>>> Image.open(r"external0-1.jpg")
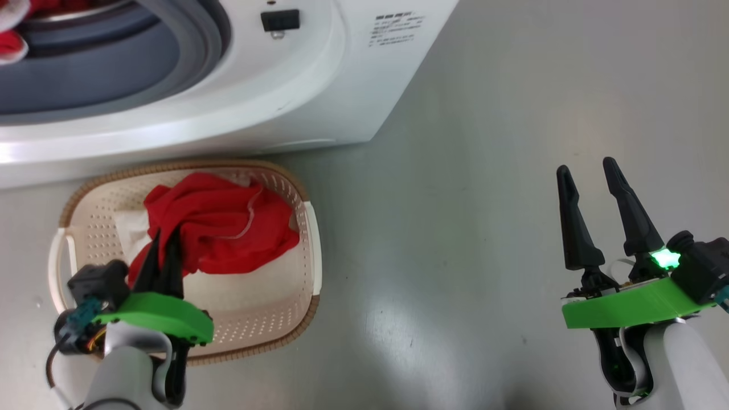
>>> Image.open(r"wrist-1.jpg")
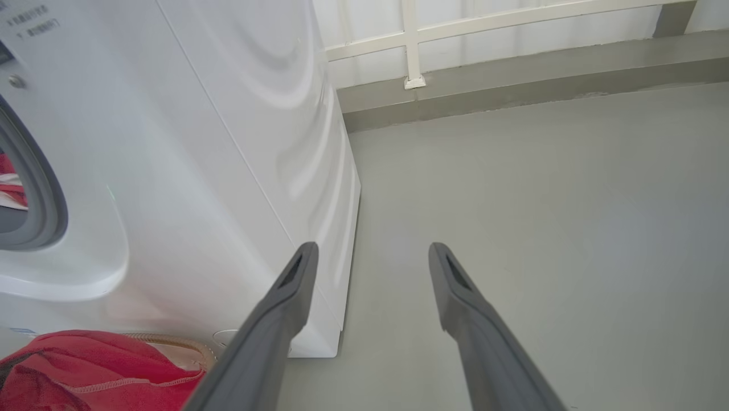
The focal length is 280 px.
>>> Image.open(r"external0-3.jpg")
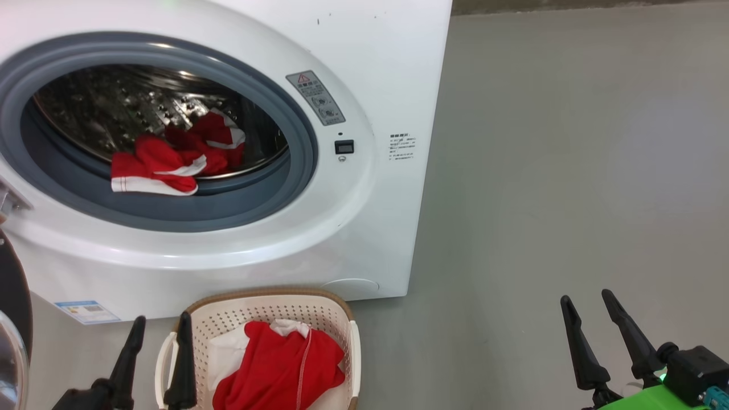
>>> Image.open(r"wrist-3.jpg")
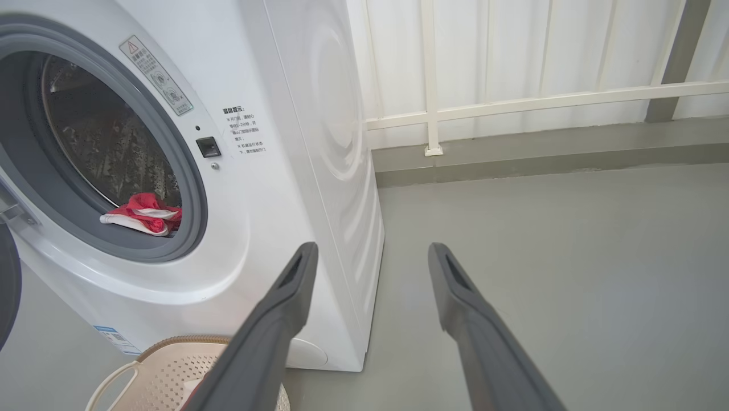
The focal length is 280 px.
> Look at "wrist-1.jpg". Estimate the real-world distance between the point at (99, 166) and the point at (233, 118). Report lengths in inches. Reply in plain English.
The 3D distance between the point at (99, 166) and the point at (233, 118) comes to 3.6 inches.
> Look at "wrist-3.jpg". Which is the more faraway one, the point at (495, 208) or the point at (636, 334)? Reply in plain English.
Looking at the point at (495, 208) and the point at (636, 334), the one further back is the point at (495, 208).
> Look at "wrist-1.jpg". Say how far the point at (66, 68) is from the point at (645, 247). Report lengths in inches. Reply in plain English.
Taking depth into account, the point at (66, 68) and the point at (645, 247) are 27.0 inches apart.
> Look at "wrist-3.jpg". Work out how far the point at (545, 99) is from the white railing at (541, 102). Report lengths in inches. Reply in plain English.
The segment joining the point at (545, 99) and the white railing at (541, 102) has a length of 0.5 inches.
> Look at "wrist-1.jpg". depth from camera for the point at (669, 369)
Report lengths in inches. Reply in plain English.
The point at (669, 369) is at a depth of 12.2 inches.
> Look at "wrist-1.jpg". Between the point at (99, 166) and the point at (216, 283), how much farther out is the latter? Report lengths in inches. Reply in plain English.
The point at (216, 283) is more remote from the camera than the point at (99, 166) by 3.5 inches.
